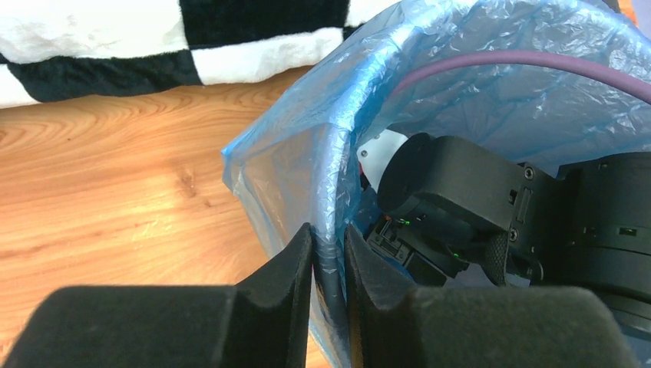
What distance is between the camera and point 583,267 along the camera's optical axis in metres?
0.153

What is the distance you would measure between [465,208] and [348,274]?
90mm

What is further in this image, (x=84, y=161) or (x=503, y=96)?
(x=84, y=161)

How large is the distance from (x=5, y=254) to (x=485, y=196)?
1.435 feet

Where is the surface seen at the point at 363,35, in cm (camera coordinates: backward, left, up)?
(-16.2, -1.6, 7.4)

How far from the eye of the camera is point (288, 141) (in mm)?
159

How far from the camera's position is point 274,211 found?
0.189 m

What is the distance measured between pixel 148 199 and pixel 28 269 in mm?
128

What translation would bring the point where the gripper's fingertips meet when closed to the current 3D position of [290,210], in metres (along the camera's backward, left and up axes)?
(-0.018, 0.020, 0.007)

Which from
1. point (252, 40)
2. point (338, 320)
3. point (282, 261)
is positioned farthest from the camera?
point (252, 40)

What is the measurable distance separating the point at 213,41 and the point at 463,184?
0.799 ft

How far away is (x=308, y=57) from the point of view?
0.342 metres

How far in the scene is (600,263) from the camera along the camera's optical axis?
149 millimetres

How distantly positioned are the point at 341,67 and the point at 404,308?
0.447 feet

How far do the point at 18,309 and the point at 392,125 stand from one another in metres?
0.400

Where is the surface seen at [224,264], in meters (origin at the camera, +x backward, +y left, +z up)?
(-0.373, 0.121, -0.087)

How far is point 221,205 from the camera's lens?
0.380 meters

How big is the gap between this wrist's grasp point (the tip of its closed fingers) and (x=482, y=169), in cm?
9.3

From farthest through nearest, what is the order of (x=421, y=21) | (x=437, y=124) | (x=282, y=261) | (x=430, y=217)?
(x=437, y=124)
(x=430, y=217)
(x=421, y=21)
(x=282, y=261)

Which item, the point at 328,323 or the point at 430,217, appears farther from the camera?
the point at 430,217

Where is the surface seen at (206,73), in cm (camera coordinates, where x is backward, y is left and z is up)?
(-31.0, 11.7, 10.7)

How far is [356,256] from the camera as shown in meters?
0.103

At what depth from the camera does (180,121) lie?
382 mm

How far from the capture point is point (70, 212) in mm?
344

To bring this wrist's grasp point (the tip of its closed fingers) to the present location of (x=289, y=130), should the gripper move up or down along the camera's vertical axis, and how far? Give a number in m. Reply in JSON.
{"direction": "up", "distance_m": 0.046}

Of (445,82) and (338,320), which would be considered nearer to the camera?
(338,320)

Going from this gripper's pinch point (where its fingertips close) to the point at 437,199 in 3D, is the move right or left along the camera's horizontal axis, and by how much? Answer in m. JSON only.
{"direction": "right", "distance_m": 0.057}
